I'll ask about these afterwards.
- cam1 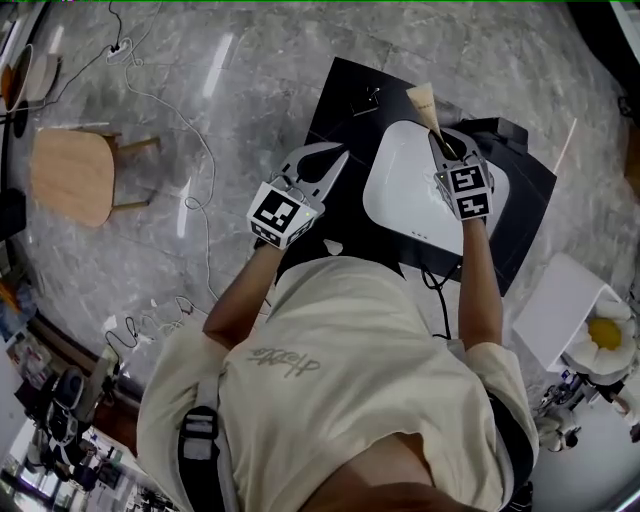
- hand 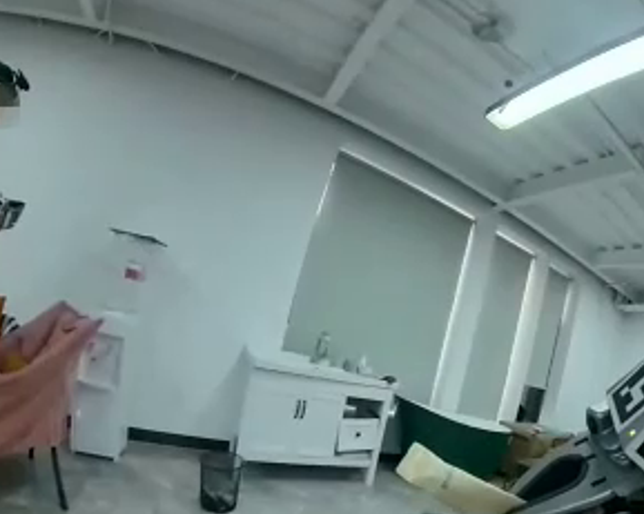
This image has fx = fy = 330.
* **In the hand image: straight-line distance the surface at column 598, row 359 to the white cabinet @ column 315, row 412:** 434 centimetres
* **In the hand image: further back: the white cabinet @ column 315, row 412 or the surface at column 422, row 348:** the surface at column 422, row 348
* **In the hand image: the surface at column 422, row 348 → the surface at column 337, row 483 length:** 156 centimetres
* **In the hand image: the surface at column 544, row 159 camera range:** 258 centimetres
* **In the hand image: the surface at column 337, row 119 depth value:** 308 centimetres
